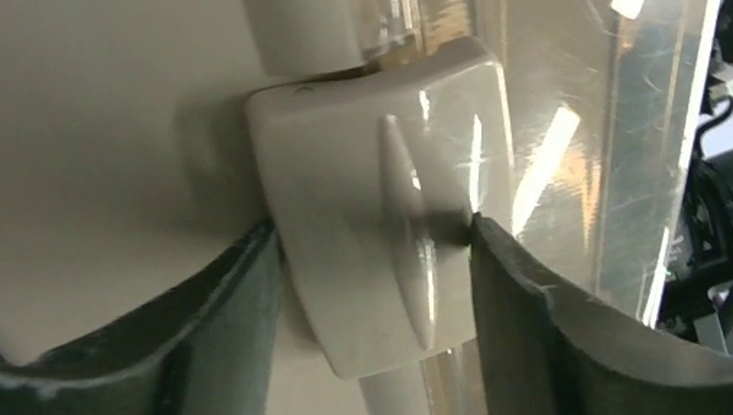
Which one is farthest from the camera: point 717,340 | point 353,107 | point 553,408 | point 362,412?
point 717,340

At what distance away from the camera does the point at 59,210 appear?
0.134 meters

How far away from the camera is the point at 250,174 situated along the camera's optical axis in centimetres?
13.4

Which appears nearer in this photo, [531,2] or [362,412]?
[531,2]

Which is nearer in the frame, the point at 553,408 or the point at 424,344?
the point at 553,408

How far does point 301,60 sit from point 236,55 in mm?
12

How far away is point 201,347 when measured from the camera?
0.267ft

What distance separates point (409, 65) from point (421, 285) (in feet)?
0.163

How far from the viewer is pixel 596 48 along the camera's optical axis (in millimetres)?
142

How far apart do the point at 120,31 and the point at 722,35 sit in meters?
0.340

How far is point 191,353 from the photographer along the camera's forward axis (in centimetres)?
7.7

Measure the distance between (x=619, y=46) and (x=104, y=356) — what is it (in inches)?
4.95

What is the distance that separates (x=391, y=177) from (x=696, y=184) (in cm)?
30.1

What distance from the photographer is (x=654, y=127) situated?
0.161 meters

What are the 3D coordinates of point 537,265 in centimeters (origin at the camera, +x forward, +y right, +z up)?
(11.1, 3.0, -1.0)

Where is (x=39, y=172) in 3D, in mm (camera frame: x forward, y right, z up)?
(129, -67, 7)

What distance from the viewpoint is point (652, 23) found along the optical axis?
142 millimetres

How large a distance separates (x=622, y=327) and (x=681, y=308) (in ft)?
1.064

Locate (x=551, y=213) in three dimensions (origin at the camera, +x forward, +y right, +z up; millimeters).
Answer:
(166, 49, -1)

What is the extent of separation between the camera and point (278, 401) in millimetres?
171

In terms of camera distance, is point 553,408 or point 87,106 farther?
point 87,106

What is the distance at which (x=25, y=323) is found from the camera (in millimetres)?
151

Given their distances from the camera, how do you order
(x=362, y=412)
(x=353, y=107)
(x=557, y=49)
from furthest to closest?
1. (x=362, y=412)
2. (x=557, y=49)
3. (x=353, y=107)
